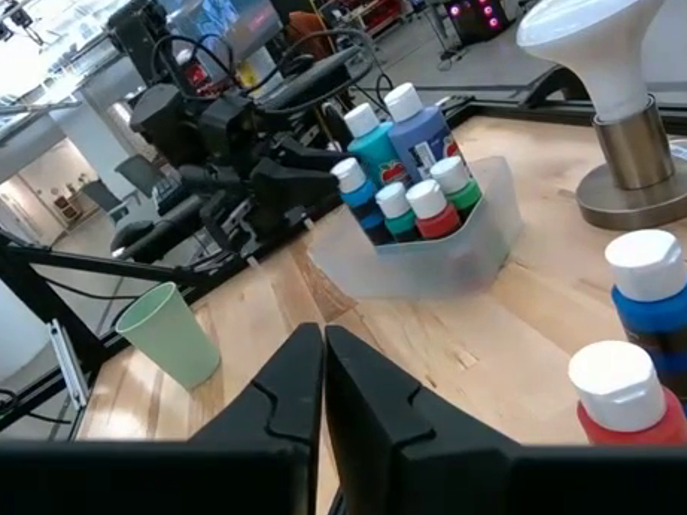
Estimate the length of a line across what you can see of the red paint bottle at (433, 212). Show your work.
Actual span ≈ 4.9 cm
Edges: (419, 183), (445, 236)
Apparent span = √((445 − 419)² + (236 − 183)²) = 59 px
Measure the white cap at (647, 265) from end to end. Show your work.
Actual span ≈ 3.3 cm
Edges: (636, 230), (659, 299)
Apparent span = √((659 − 636)² + (299 − 230)²) = 73 px
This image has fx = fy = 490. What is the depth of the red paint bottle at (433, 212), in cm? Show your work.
Distance from the camera = focal length × actual span ÷ apparent span = 490 × 4.9 ÷ 59 = 40.7 cm
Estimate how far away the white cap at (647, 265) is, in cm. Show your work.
Distance from the camera = focal length × actual span ÷ apparent span = 490 × 3.3 ÷ 73 = 22.2 cm
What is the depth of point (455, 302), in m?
0.418
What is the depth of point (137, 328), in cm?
51.0
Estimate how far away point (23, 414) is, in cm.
82.5
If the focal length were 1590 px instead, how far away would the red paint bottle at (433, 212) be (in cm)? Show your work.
Distance from the camera = focal length × actual span ÷ apparent span = 1590 × 4.9 ÷ 59 = 132.1 cm
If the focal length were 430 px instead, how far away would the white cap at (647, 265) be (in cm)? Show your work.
Distance from the camera = focal length × actual span ÷ apparent span = 430 × 3.3 ÷ 73 = 19.4 cm
